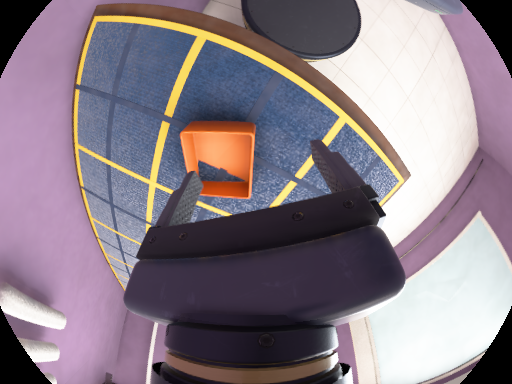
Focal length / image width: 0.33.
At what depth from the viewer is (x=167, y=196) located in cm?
38.5

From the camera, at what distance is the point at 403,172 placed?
14.05 inches

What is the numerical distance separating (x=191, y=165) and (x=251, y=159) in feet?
0.39

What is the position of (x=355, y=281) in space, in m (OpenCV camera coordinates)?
(0.027, 0.024, 0.036)

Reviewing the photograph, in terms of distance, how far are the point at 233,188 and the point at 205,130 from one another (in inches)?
5.63

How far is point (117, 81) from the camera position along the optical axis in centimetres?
20.3

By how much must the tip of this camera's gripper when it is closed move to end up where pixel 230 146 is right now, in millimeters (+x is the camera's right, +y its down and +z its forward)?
(-44, -59, 151)

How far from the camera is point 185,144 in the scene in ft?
0.86

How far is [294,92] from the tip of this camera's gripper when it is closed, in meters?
0.19

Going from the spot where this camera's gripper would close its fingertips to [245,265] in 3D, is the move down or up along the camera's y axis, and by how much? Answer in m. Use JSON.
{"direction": "down", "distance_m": 0.050}

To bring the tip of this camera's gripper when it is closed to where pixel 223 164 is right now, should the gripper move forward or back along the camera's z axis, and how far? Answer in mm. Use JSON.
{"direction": "forward", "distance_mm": 180}

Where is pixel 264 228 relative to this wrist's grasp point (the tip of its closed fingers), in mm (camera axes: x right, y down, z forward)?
(6, 40, -92)

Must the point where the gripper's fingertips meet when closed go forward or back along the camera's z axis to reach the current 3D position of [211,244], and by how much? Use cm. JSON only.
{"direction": "back", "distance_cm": 9.2}

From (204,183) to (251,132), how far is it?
0.17m

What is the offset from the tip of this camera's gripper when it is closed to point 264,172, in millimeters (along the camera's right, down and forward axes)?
(21, -14, 195)

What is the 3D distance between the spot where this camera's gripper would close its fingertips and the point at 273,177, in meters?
0.21

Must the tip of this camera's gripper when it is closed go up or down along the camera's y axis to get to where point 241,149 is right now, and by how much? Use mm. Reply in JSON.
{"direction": "up", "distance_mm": 54}

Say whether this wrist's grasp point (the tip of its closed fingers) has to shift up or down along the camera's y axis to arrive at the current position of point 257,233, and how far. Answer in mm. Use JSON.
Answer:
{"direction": "down", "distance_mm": 41}

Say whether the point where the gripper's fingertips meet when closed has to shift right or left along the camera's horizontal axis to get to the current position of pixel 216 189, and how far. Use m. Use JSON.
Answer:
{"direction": "left", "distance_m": 0.078}

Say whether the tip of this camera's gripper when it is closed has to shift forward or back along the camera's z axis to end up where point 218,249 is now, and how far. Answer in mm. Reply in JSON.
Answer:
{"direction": "back", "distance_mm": 94}
